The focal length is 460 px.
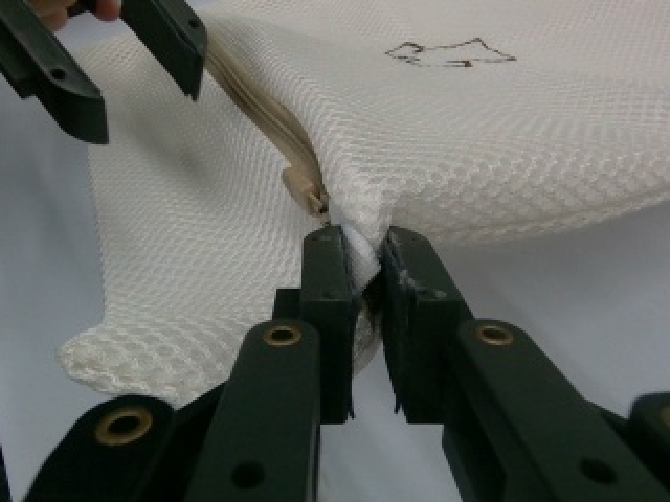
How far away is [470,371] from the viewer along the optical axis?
0.210 ft

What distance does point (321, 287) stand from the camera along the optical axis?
0.08m

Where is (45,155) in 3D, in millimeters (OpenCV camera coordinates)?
(-163, -53, 254)

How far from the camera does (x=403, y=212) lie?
10.2 cm

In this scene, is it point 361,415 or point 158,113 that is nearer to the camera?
point 361,415

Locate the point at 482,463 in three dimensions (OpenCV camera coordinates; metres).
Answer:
(0.020, 0.029, 0.063)

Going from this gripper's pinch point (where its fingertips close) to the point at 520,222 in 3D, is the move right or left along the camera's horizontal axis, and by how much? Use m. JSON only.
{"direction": "right", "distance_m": 0.039}

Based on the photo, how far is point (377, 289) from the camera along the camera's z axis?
9.6cm

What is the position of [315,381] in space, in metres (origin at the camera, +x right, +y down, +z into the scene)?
(-0.003, 0.017, 0.061)

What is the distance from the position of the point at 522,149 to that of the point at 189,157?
132 millimetres

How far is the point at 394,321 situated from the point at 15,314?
18.0 cm

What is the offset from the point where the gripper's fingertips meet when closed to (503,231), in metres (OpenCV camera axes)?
(0.035, -0.012, 0.007)

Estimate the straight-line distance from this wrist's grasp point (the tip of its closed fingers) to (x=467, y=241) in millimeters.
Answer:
29

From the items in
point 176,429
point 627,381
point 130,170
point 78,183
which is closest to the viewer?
point 176,429

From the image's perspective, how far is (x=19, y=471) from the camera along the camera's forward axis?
5.92 inches

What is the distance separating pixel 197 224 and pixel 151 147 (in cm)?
6.3

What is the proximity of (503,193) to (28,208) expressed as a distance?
9.04 inches

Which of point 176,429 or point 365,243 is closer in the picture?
point 176,429

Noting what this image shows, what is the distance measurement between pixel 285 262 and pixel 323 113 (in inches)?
1.78

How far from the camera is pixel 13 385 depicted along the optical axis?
0.559 feet

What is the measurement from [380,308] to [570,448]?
0.164ft

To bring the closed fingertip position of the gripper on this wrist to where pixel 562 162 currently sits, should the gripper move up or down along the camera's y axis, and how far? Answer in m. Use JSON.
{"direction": "up", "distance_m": 0.029}

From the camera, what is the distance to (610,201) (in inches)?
4.75

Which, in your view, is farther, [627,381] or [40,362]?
[40,362]

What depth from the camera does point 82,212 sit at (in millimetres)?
223

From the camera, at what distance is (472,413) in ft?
0.22

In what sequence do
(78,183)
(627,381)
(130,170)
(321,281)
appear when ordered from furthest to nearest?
1. (78,183)
2. (130,170)
3. (627,381)
4. (321,281)
